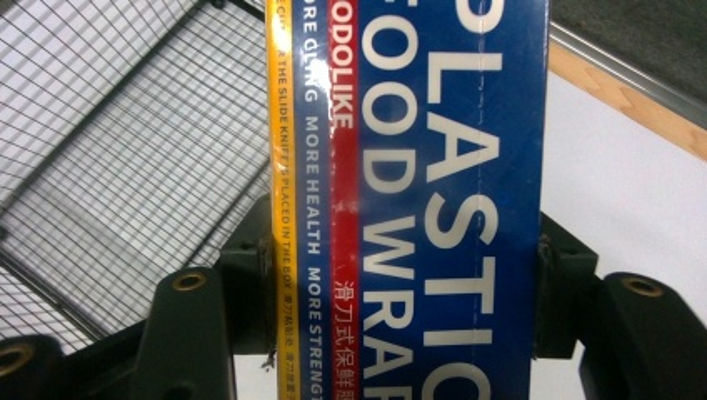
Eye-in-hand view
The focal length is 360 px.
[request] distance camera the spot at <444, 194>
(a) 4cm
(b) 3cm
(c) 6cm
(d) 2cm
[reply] (c)
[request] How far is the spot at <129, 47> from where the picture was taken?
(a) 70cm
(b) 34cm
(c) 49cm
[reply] (b)
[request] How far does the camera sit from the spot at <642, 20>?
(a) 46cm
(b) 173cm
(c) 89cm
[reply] (c)
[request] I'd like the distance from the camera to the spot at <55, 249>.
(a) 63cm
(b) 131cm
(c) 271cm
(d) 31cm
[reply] (d)
